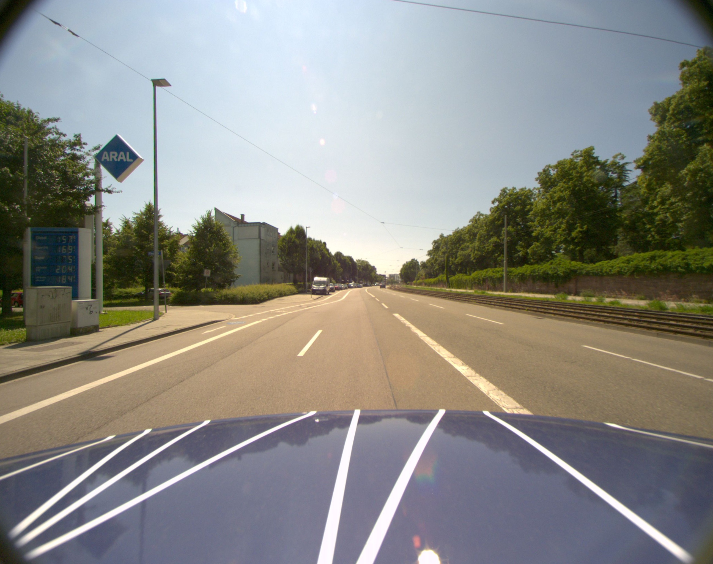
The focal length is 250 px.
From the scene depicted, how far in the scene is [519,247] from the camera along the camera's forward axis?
40800mm

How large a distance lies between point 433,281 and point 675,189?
2458 inches

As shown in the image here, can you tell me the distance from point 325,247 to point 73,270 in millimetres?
45879

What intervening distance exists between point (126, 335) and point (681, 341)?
15640 mm

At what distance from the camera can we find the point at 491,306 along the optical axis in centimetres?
1721

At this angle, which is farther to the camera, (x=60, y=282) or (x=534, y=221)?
(x=534, y=221)

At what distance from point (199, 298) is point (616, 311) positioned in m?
28.6

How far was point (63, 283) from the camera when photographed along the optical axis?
29.0 feet

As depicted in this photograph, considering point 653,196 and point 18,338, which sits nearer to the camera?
point 18,338

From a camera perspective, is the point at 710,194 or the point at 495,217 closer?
the point at 710,194

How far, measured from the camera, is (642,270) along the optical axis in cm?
1752

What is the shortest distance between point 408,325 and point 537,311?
8456 millimetres

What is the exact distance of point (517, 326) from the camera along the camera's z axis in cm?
911

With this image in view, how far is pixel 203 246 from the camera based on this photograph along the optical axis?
2330 centimetres

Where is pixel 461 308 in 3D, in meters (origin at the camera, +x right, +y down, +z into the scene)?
(6.52, 1.46, 15.71)

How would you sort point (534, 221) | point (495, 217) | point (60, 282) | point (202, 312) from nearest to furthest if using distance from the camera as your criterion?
1. point (60, 282)
2. point (202, 312)
3. point (534, 221)
4. point (495, 217)

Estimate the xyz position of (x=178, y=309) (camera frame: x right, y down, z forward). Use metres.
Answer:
(-13.13, 1.81, 18.30)

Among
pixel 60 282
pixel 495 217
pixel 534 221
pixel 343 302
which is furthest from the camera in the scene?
pixel 495 217

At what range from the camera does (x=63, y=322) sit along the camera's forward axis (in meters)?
6.93

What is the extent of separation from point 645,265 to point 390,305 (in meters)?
17.8

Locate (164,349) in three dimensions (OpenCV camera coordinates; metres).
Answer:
(-5.28, 1.75, 6.84)

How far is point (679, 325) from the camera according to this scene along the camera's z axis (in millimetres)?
9653

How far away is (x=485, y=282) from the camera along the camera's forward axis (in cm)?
3882
